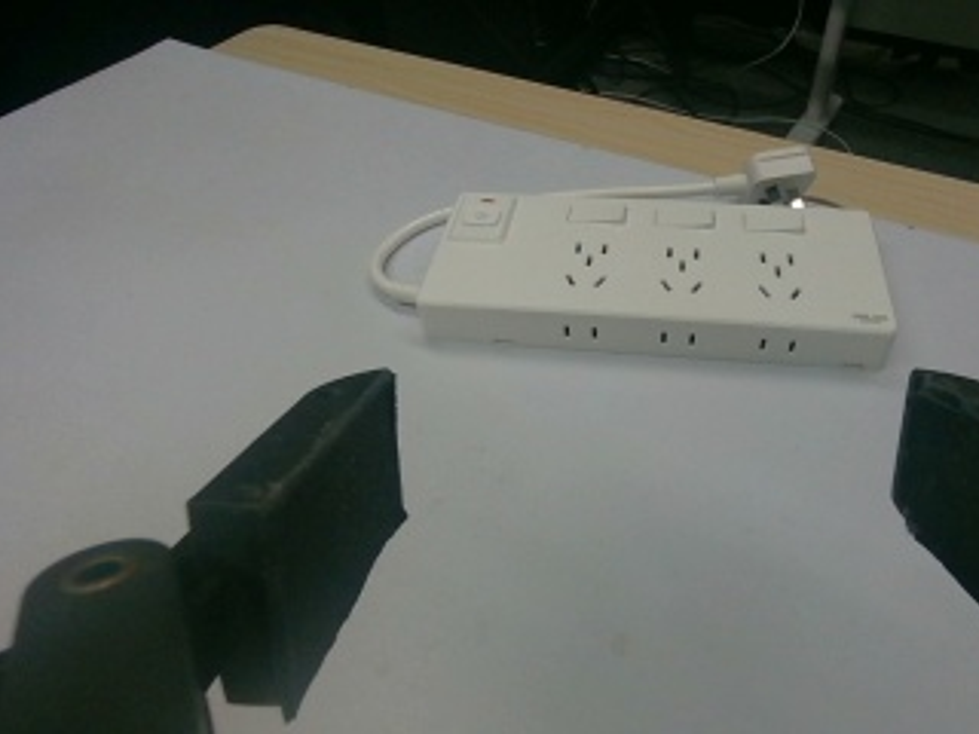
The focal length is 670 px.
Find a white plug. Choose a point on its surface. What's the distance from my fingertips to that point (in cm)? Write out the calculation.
Where the fingertips would meet: pixel (638, 404), depth ≈ 11.2 cm
White plug: pixel (778, 169), depth ≈ 34.8 cm
Ahead = object depth - fingertip depth = 34.8 - 11.2 = 23.6 cm
Right of the fingertips ≈ 9.2 cm
Down from the fingertips ≈ -10.9 cm
Straight-line distance = sqrt(ahead^2 + right^2 + down^2) = sqrt(23.6^2 + 9.2^2 + (-10.9)^2) = 27.6 cm
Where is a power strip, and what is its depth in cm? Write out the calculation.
Pixel: (680, 279)
Edges: (431, 265), (886, 290)
Size in the image = sqrt((886 - 431)^2 + (290 - 265)^2) = 456 px
Real size ≈ 21.0 cm
Depth = focal length * real size / size in the image = 670 * 21.0 / 456 = 30.9 cm
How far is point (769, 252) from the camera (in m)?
0.32
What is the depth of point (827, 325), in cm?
28.5
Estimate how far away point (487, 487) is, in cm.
26.5
